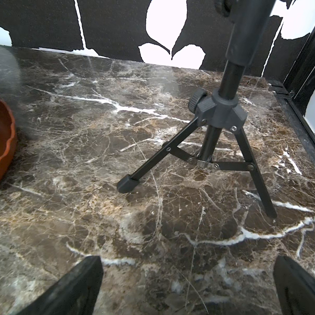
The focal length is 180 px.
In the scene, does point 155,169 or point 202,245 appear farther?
point 155,169

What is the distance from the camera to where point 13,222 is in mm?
179

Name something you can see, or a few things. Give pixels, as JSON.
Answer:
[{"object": "small black tripod", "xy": [219, 131]}]

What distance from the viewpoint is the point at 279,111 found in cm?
28.8

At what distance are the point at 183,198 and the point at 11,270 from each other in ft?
0.492

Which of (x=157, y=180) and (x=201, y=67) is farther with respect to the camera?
(x=201, y=67)

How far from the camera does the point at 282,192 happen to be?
191 millimetres

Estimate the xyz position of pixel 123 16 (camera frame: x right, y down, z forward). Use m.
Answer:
(-0.062, -0.249, 0.356)

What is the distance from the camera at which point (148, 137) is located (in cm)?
24.6

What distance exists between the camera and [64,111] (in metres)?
0.274

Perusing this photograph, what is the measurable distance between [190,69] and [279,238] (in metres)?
0.329

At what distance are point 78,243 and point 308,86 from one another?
0.500 metres

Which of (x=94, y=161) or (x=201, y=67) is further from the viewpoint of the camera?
(x=201, y=67)

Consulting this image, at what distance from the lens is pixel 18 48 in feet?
1.254

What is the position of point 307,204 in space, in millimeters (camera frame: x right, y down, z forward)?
(177, 51, 182)

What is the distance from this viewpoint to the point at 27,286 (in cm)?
14.8

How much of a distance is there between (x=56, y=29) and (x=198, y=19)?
0.280m

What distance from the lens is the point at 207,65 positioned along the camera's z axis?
39.5 cm
